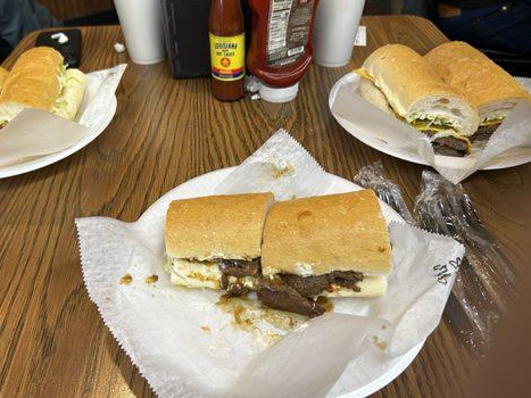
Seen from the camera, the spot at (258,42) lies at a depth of 67 centimeters.
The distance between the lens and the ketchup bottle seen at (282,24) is 66 centimeters.
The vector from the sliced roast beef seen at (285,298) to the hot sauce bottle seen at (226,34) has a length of 31 centimeters.
